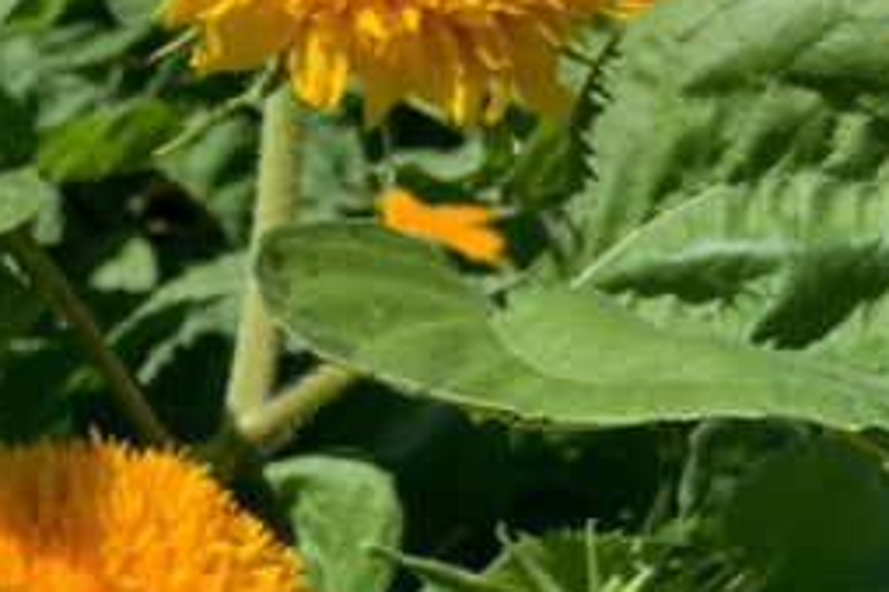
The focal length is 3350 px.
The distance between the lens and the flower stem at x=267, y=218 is 78 cm.
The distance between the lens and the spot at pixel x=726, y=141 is 73 cm.
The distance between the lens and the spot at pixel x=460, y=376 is 66 cm.
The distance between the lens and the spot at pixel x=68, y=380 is 89 cm.
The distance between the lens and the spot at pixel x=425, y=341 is 68 cm.
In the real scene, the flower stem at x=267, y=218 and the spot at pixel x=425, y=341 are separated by 11 cm, point to point.
